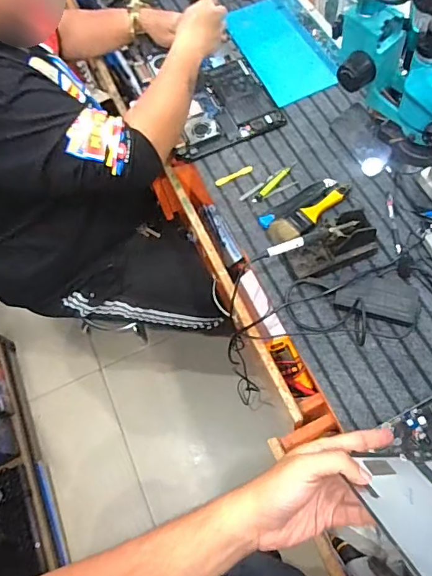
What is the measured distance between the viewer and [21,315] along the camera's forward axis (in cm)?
174.6

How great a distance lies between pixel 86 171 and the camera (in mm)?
854

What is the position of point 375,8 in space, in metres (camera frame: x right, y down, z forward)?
(0.238, -0.417, 0.665)

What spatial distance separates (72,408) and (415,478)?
1.421 metres

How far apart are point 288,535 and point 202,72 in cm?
100.9

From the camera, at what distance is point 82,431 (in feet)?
5.223

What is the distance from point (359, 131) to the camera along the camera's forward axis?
94.7cm

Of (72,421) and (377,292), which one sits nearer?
(377,292)

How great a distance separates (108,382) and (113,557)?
1.287m

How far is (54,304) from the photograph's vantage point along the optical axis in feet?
3.760

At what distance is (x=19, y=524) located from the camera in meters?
1.387

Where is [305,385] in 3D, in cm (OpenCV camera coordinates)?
(17.4, 18.8, 86.2)

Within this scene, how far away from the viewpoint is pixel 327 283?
79.1cm

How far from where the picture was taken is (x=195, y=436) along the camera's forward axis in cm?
153.5

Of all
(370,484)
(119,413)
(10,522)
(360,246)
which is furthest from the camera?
(119,413)

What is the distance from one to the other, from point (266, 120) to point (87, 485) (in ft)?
4.046

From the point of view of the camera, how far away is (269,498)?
372mm

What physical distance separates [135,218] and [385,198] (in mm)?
639

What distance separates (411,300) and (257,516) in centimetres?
52.3

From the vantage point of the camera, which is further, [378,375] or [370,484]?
[378,375]

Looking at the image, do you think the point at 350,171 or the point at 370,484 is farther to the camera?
the point at 350,171

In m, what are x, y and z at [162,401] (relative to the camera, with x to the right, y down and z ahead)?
(-0.178, 0.390, 1.588)

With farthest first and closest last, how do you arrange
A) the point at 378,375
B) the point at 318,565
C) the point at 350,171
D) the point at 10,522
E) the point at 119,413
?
the point at 119,413
the point at 10,522
the point at 350,171
the point at 378,375
the point at 318,565
